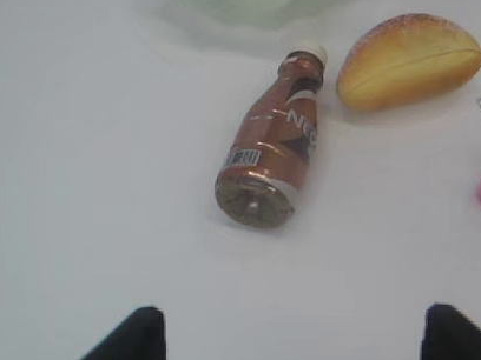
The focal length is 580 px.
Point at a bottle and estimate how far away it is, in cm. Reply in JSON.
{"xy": [262, 175], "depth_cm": 37.1}
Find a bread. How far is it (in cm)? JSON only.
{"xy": [414, 58], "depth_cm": 43.8}
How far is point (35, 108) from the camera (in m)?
0.502
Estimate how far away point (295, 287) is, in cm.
38.7
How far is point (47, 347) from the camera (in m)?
0.369
